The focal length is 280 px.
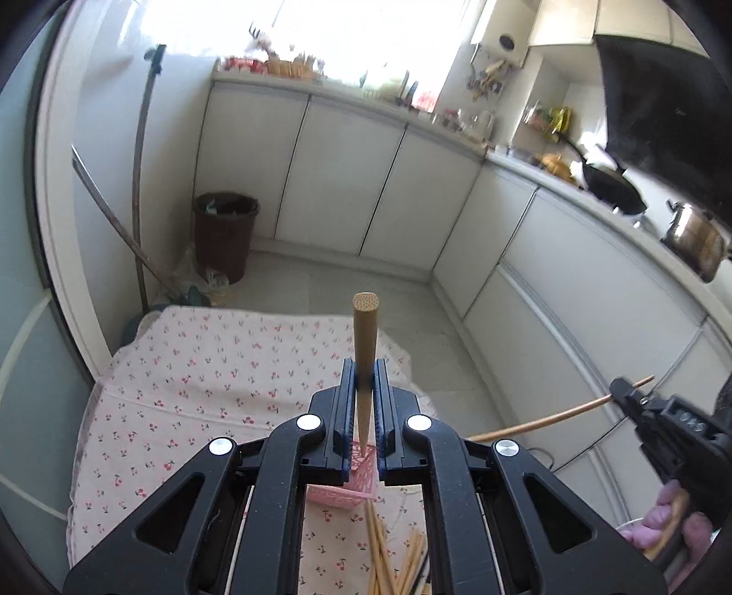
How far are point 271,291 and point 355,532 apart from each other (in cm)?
92.4

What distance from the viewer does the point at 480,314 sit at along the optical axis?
3.504ft

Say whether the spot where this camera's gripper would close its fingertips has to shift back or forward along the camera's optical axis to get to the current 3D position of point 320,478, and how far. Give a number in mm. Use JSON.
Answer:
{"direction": "back", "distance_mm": 64}

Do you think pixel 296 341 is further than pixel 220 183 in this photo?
No

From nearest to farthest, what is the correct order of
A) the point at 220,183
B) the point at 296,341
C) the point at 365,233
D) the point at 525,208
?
1. the point at 296,341
2. the point at 525,208
3. the point at 220,183
4. the point at 365,233

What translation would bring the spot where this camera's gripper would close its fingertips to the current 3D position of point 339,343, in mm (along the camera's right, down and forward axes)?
(-54, 57, 448)

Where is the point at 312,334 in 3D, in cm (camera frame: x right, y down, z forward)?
(-10.9, 7.3, 57.2)

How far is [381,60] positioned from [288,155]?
2.334 feet

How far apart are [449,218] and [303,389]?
43.64 inches

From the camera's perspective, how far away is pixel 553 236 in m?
0.747

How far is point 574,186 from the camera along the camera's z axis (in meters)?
1.042

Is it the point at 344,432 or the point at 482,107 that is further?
the point at 482,107

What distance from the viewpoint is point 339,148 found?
1.003 meters

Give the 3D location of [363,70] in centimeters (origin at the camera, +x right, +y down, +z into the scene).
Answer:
(-1.1, -130.3, 122.4)

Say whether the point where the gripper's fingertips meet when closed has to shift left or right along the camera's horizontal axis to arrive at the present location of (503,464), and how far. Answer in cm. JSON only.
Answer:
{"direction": "right", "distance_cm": 3.7}

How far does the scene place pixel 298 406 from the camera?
1.410 ft

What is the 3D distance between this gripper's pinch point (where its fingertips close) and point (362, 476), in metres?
0.257

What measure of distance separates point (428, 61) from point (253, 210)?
4.533 feet

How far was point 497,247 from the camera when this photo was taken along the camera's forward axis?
1012mm

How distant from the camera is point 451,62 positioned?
119.6 cm

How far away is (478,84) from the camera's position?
4.156 ft

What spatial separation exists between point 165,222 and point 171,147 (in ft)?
0.865

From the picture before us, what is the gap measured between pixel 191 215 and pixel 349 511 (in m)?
1.192

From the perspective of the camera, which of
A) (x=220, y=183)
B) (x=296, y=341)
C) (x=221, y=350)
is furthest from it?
(x=220, y=183)

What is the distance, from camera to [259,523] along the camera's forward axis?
42 mm

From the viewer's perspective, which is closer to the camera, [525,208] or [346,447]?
[346,447]

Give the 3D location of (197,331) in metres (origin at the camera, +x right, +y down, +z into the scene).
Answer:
(-0.323, 0.062, 0.472)
